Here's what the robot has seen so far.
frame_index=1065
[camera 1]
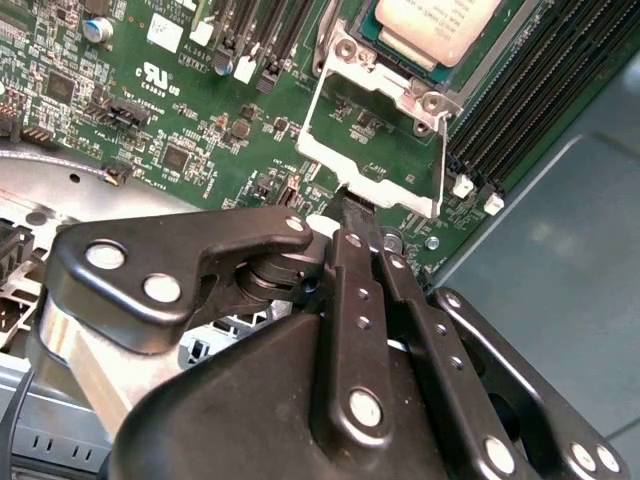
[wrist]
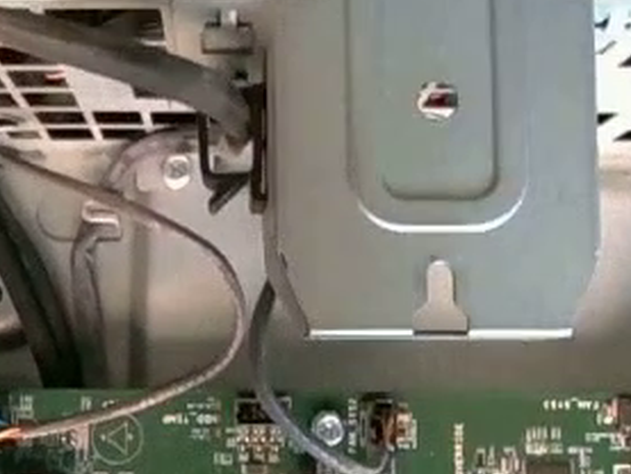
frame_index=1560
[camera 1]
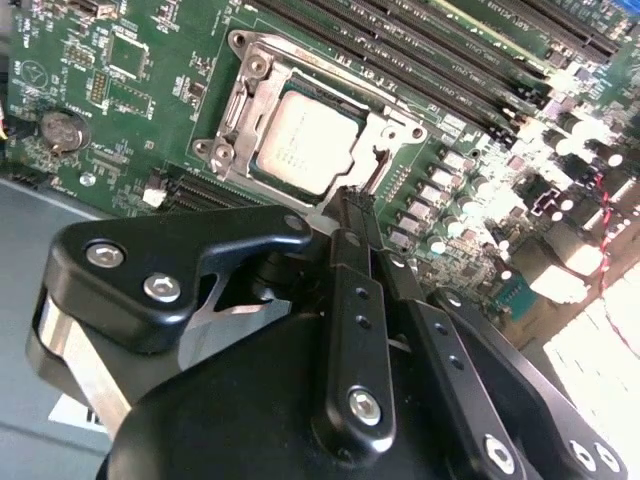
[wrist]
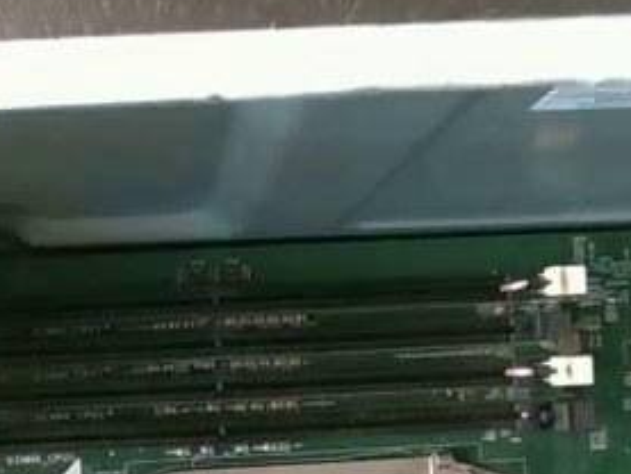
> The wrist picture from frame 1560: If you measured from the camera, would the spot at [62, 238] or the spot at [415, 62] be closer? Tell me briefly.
Going with the spot at [415, 62].
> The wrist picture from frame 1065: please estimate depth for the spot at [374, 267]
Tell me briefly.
The depth is 13.7cm.
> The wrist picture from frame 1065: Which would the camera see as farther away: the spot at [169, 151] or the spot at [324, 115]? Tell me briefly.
The spot at [169, 151] is more distant.
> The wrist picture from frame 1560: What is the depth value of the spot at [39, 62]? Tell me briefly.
The camera is 6.9cm from the spot at [39, 62].
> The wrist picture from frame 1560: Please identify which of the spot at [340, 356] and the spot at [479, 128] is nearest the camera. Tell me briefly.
It looks like the spot at [479, 128] is nearer.
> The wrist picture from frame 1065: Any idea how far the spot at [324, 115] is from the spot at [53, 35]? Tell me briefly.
About 4.2cm apart.
